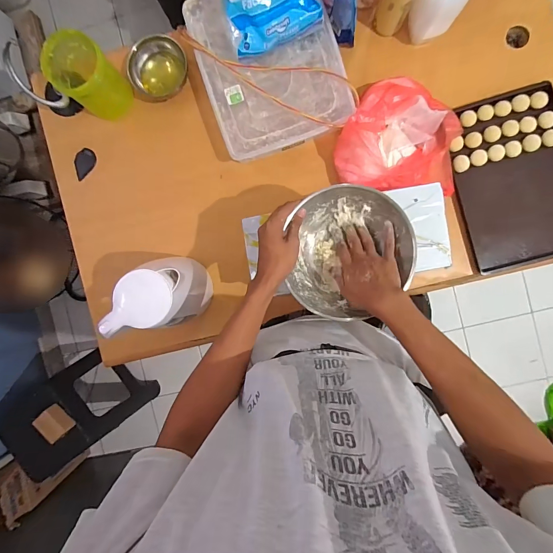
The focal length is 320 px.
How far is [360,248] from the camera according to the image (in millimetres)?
566

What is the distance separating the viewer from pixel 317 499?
0.732 ft

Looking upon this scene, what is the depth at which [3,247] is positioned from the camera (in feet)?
4.126

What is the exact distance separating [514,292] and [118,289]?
1644 mm

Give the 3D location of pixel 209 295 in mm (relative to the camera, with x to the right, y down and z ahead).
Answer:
(-153, 43, 719)

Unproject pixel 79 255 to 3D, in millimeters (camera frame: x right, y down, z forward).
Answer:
(-463, -49, 739)

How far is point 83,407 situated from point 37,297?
0.578 meters

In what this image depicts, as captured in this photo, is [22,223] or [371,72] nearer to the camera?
[371,72]

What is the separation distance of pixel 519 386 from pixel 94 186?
1893 mm

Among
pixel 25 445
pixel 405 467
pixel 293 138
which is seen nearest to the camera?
pixel 405 467

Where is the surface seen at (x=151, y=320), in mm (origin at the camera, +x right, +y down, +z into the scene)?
(-221, 77, 560)

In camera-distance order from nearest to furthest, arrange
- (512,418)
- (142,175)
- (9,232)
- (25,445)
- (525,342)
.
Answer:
1. (512,418)
2. (142,175)
3. (25,445)
4. (9,232)
5. (525,342)

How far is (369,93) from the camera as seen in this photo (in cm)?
65.9

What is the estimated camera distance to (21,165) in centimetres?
130.3

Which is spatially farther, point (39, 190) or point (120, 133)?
point (39, 190)

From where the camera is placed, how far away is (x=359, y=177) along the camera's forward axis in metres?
0.674

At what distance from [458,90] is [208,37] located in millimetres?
573

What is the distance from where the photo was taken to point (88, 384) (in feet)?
4.867

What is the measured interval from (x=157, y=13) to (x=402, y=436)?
1.832 m

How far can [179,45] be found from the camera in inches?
26.47

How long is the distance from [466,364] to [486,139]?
1.863 ft

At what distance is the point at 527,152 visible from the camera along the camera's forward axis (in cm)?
71.1

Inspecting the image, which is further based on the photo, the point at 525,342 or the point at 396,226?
the point at 525,342
